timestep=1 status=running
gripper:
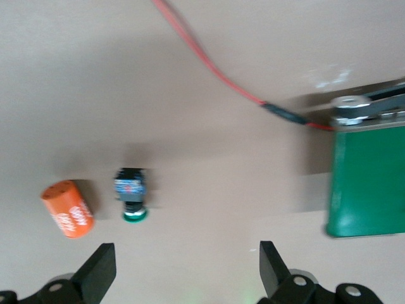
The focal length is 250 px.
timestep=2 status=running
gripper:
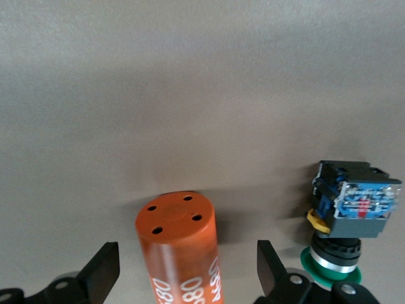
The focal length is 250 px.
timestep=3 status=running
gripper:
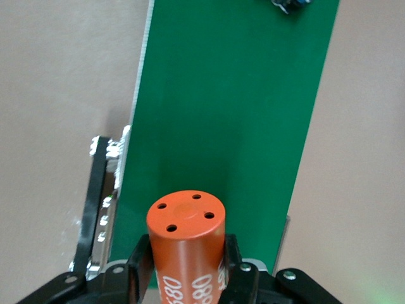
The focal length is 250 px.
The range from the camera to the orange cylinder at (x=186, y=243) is 12.3 centimeters.
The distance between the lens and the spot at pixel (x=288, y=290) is 9.9 centimeters.
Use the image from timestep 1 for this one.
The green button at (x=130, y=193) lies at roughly 33.9 centimeters from the camera.
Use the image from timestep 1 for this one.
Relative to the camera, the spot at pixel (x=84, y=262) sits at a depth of 47.6 centimeters.
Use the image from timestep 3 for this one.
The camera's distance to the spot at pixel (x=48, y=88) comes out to 21.9 centimeters.
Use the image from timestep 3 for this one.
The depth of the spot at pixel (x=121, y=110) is 23.9 centimeters.
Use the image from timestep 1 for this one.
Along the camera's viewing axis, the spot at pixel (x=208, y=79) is 28.2 centimeters out.
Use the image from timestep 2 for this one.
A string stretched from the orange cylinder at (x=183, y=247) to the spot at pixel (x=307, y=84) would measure 11.0 centimeters.
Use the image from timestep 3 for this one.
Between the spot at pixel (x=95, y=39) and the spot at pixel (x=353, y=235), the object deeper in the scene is the spot at pixel (x=353, y=235).
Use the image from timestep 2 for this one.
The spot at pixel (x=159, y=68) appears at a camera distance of 12.7 centimeters.
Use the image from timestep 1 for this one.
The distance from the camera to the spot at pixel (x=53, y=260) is 47.9 centimeters.
